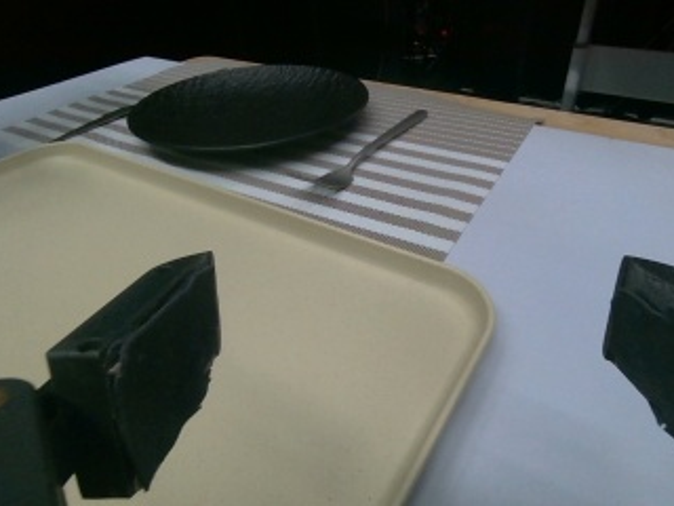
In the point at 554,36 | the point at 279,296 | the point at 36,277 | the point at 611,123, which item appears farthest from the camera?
the point at 554,36

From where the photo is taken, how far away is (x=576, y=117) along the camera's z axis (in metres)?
0.448

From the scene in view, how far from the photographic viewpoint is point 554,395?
0.179 meters

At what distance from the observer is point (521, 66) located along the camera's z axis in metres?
1.542

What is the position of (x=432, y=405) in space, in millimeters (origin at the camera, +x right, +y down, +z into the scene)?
(38, 60, 177)

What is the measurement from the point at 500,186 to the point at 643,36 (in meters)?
1.533

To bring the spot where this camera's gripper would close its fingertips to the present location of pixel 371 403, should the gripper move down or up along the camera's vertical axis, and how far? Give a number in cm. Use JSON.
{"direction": "down", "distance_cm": 5.1}

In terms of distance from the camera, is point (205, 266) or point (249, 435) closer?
point (205, 266)

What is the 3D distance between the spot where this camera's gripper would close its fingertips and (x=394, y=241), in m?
0.159

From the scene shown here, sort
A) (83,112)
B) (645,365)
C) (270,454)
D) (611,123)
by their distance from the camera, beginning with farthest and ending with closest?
1. (83,112)
2. (611,123)
3. (270,454)
4. (645,365)

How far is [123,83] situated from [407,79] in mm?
1383

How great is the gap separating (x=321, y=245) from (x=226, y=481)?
13.4cm

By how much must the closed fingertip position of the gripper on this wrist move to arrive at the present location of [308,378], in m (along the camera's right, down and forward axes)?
(-0.028, 0.044, 0.082)

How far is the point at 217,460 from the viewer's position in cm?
16.8

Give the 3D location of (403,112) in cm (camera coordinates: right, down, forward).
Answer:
(6.3, -13.1, 42.4)

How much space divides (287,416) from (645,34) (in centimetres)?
174.6

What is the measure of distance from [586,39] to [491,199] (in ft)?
4.808

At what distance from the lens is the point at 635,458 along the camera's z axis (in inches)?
6.15

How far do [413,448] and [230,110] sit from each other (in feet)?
1.189

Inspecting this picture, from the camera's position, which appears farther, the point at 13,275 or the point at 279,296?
the point at 13,275

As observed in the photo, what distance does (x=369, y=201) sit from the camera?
0.306 m

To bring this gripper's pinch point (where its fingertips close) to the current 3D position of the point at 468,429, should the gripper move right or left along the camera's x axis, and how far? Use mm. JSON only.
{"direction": "right", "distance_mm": 35}

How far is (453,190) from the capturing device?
31.0 centimetres

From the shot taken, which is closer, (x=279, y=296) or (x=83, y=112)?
(x=279, y=296)

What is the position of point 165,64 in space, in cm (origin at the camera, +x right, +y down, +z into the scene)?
(-22.2, -24.6, 60.7)

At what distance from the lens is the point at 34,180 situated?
1.164ft

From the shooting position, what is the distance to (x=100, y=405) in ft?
0.201
